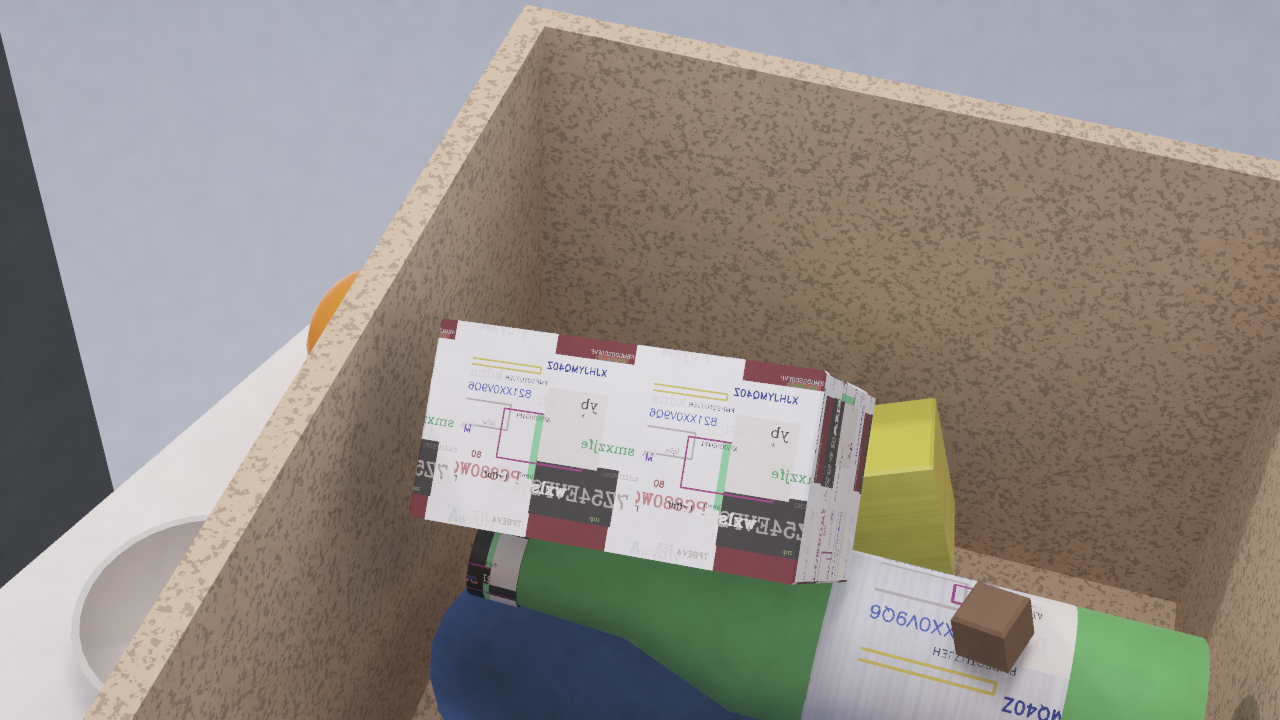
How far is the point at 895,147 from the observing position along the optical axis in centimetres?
60.1

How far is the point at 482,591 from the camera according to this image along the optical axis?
0.565 m

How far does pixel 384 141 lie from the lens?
2026 millimetres

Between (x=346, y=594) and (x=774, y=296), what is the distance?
21.4 cm

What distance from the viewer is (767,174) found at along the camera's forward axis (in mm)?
625

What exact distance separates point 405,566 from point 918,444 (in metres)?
0.185

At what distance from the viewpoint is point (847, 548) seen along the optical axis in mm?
521

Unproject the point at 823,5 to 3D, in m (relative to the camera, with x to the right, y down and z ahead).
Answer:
(0.243, -0.469, 2.280)

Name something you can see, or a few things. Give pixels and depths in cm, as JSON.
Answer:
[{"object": "bottle", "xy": [849, 639], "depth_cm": 52.5}, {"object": "box", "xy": [644, 452], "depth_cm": 47.6}]

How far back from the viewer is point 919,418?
2.060 ft

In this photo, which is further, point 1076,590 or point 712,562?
point 1076,590

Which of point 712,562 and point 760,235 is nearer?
point 712,562

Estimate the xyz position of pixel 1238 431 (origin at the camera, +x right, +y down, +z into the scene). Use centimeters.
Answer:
(22.3, 2.7, 64.4)

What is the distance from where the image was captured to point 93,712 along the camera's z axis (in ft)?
1.311

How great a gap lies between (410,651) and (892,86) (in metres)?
0.266

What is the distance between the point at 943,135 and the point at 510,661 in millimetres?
236

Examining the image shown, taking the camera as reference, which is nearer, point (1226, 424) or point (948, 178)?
point (948, 178)

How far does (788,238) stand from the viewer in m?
0.642
